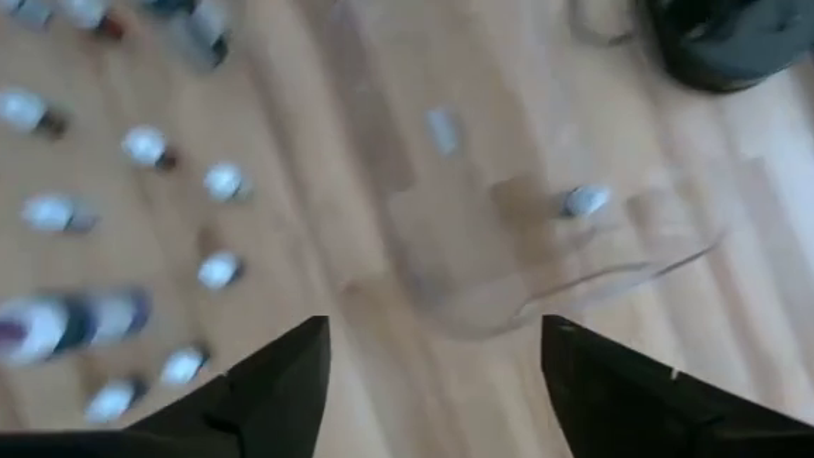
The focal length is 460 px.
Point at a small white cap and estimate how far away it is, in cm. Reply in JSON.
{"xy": [218, 269], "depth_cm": 27.4}
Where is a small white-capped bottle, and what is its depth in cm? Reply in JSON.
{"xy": [19, 106], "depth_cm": 27.5}
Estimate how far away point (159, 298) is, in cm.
30.8
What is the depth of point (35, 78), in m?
0.306
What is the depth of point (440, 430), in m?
0.320
